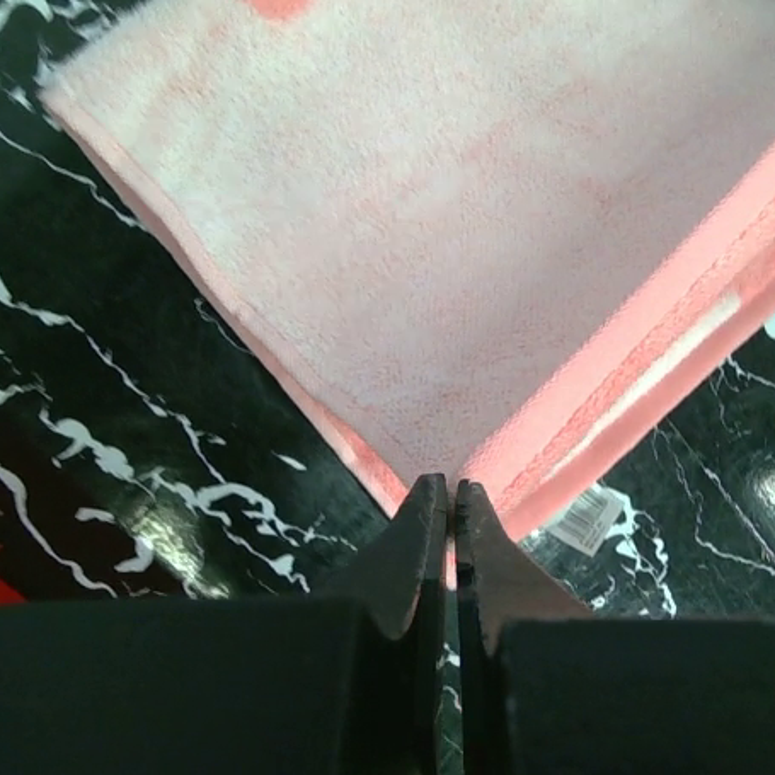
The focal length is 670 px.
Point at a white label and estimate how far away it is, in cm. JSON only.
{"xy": [593, 511], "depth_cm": 29.3}
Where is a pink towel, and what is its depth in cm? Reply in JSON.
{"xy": [487, 225], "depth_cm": 23.7}
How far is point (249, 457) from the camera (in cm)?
24.4
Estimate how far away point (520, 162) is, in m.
0.24
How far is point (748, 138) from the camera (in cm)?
21.7
